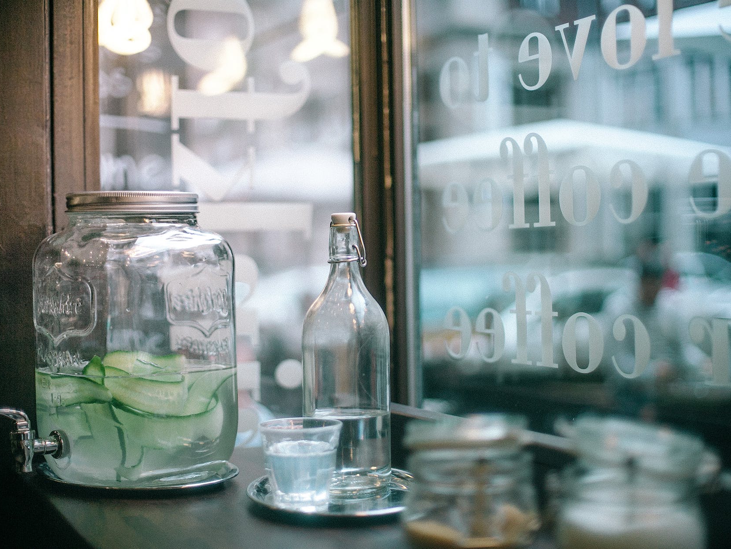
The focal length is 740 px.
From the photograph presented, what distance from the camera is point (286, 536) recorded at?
76cm

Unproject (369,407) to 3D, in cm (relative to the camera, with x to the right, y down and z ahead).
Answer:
(1, 17, 93)

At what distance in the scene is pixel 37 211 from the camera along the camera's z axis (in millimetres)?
1125

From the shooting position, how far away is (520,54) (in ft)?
3.67

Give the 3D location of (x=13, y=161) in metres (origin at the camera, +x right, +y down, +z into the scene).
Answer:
(-0.52, -0.17, 1.12)

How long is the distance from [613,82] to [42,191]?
2.74ft

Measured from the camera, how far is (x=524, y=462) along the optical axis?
2.12ft

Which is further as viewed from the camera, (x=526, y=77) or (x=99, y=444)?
(x=526, y=77)

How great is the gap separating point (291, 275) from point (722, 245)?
71cm

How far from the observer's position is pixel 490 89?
1176 millimetres

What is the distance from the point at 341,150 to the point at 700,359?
730 mm

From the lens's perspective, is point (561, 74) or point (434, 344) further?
point (434, 344)

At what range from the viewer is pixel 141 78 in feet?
3.91

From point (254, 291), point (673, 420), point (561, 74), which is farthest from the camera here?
point (254, 291)

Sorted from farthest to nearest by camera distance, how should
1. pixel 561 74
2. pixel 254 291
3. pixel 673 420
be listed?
pixel 254 291 > pixel 561 74 > pixel 673 420

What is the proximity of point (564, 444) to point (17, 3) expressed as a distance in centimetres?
101

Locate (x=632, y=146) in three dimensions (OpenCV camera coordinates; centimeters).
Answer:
(34, -16, 94)

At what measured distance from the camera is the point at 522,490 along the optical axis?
2.10ft

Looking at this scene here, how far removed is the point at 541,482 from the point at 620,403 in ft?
0.50

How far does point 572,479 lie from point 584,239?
494 mm

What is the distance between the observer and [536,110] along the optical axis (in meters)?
1.09

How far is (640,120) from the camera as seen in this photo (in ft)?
3.04
